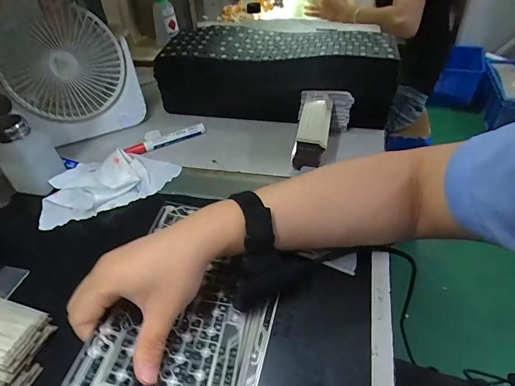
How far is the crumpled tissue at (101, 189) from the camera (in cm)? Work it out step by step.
Opposite edges: (39, 219), (181, 167)
Real size ~ 20.9 cm
Size in the image = sqrt((181 - 39)**2 + (219 - 167)**2) = 151 px
Focal length ~ 350 px
Distance from the camera = focal length * real size / size in the image = 350 * 20.9 / 151 = 48.4 cm
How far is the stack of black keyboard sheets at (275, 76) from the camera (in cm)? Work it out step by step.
Opposite edges: (153, 65), (395, 84)
Real size ~ 40.2 cm
Size in the image = sqrt((395 - 153)**2 + (84 - 65)**2) = 243 px
Distance from the camera = focal length * real size / size in the image = 350 * 40.2 / 243 = 57.9 cm
